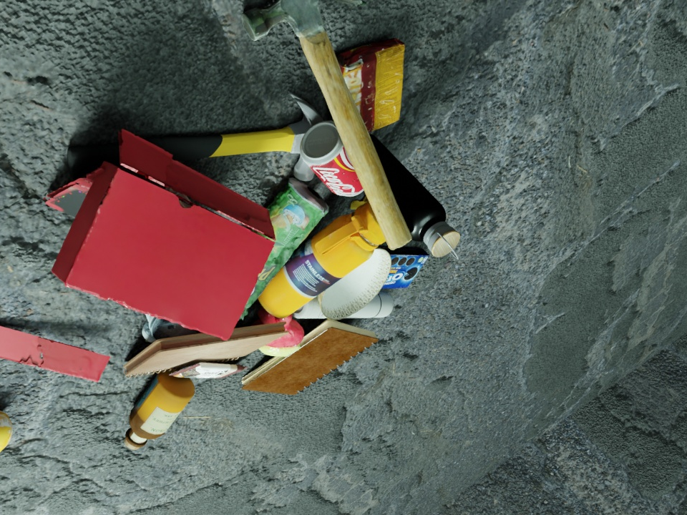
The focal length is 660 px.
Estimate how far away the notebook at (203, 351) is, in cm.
100.8
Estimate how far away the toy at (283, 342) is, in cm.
110.0
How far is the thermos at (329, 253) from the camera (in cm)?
96.2
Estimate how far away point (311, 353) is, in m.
1.210
